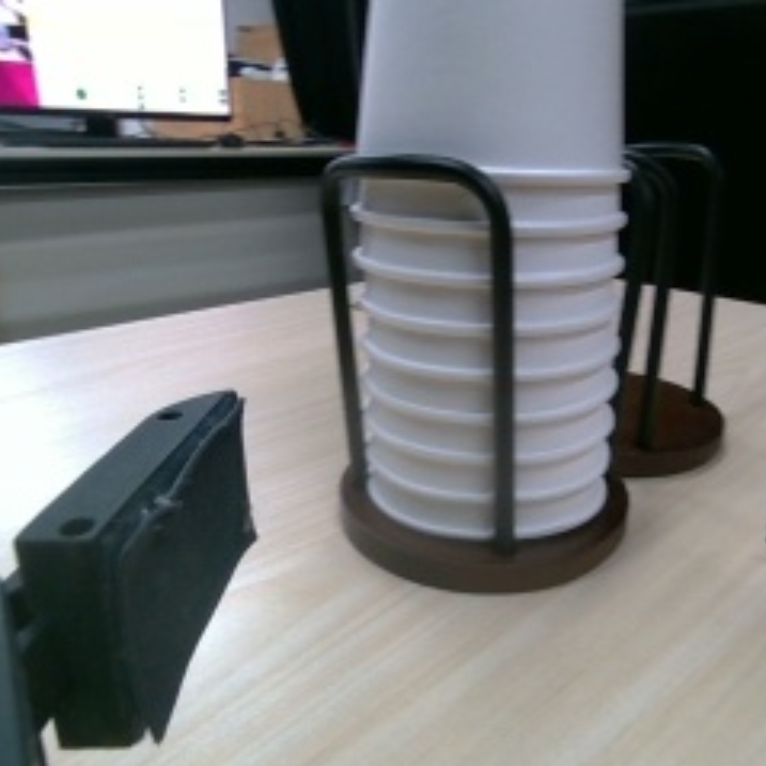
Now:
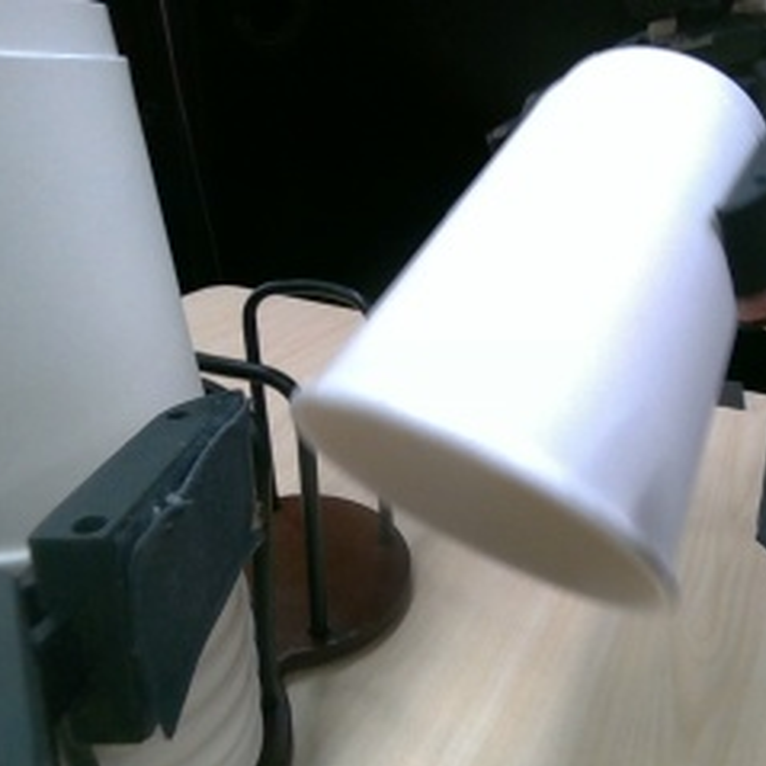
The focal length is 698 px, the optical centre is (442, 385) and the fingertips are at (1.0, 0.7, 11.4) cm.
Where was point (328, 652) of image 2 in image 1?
[652, 468]
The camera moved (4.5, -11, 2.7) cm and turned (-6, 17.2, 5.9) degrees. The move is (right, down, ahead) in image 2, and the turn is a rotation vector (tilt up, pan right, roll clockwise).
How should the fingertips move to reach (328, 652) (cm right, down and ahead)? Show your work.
Match in image 1: (652, 468)
Lens distortion: small
Corrected for the turn = (652, 468) rotated by (6, -17.2, -5.9) degrees = (439, 382)
Parallax in y = 382 − 652 = -270 px
Pixels from centre = 382 − 385 = -3 px
Depth = (focal length × move down − pixels from centre × move ahead) ÷ parallax = (698 × (-11) − (-3) × 2.7) ÷ (-270) = (-7678 − (-8.1)) ÷ (-270) = -7669.9 ÷ (-270) = 28.4 cm
Right of the camera = (x − centre x) × depth ÷ focal length = (328 − 442) × 28.4 ÷ 698 = -4.6 cm
Down from the camera = (y − centre y) × depth ÷ focal length = (652 − 385) × 28.4 ÷ 698 = 10.9 cm
Offset = (right, down, depth) − fingertips = (-4.6, 10.9, 28.4) − (1.0, 0.7, 11.4) = (-5.6, 10.2, 17.0) cm
Is that point where the fingertips would close? no
